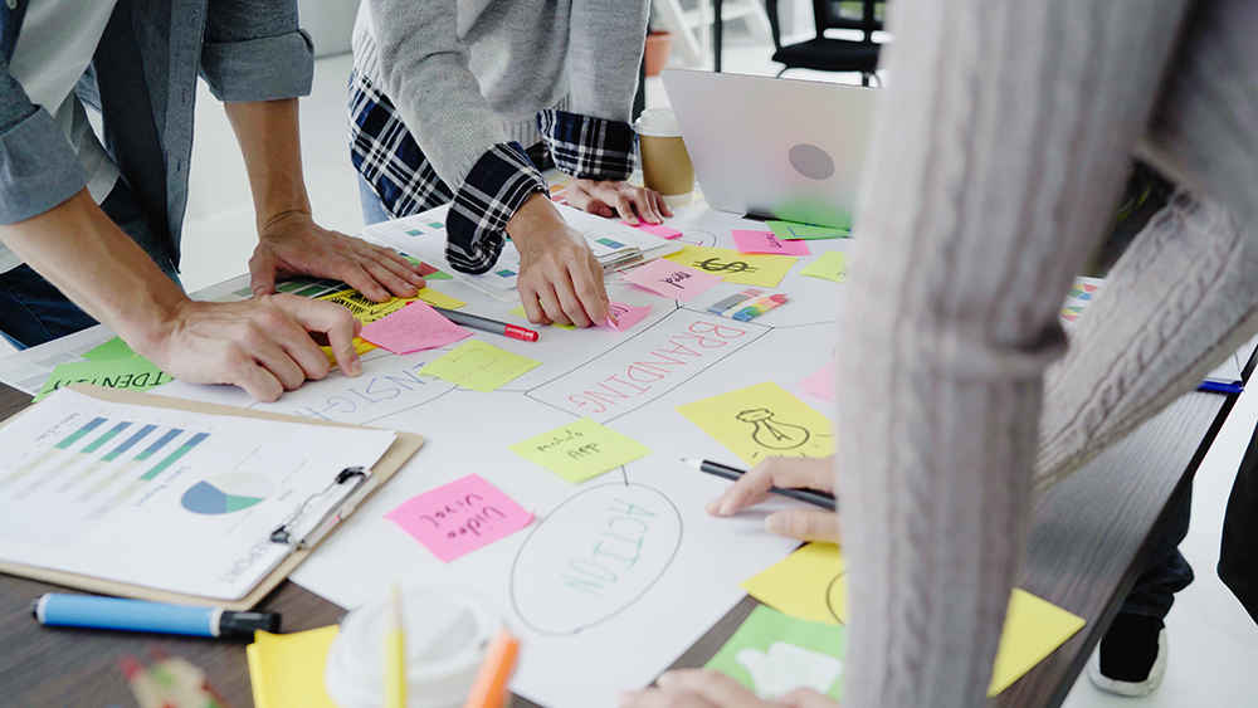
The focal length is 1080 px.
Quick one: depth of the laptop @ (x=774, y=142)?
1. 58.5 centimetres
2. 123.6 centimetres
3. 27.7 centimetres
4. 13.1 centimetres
2
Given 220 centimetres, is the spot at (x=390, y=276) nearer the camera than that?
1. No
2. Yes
2
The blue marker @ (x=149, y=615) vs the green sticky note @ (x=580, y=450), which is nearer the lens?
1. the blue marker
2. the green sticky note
1
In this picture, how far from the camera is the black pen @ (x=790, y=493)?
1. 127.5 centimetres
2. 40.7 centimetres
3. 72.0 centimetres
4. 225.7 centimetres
3
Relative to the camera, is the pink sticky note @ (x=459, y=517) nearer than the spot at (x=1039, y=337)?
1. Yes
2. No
2
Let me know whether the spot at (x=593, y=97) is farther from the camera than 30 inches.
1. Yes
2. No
1
